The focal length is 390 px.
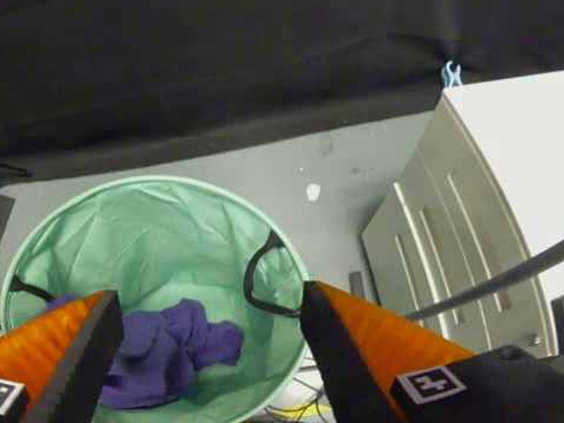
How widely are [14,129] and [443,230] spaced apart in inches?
39.13

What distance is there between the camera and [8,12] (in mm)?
474

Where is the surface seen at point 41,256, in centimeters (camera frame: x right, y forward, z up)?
(-35.9, 50.2, -9.7)

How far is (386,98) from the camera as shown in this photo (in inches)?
42.62

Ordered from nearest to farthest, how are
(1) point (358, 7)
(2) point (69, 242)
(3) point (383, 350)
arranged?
(3) point (383, 350)
(2) point (69, 242)
(1) point (358, 7)

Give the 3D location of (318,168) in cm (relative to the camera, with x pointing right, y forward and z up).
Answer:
(10.6, 108.0, 13.6)

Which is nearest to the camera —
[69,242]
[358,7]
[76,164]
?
[69,242]

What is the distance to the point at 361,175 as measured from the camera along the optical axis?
106.4 centimetres

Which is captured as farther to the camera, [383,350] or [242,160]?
[242,160]

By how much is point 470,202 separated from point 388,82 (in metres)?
0.718

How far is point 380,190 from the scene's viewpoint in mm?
1044

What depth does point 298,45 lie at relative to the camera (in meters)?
0.824

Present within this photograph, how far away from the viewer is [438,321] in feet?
1.904

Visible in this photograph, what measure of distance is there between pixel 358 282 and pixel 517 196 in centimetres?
60.2

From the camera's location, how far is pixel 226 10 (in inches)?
26.29

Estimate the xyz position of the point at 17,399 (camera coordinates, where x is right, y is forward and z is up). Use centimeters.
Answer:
(-5.6, 6.4, -5.6)

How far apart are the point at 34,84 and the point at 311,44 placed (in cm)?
66.7

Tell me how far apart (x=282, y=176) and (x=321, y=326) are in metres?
0.949

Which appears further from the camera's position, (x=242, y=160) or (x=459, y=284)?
(x=242, y=160)

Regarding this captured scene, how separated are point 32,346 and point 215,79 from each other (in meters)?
0.870

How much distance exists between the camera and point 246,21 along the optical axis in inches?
28.10

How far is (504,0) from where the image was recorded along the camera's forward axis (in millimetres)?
811
